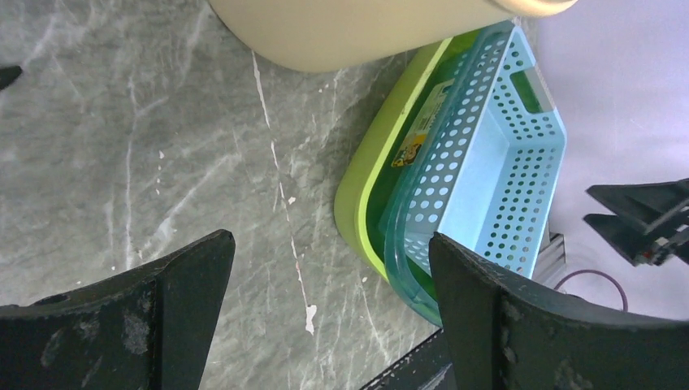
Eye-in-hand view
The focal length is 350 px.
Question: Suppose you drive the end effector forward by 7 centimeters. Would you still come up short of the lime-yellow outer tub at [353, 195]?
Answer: yes

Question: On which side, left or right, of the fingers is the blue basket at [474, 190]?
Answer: right

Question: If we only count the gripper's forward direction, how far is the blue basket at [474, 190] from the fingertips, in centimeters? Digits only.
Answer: 24.8

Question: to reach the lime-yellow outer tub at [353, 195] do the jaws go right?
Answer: yes

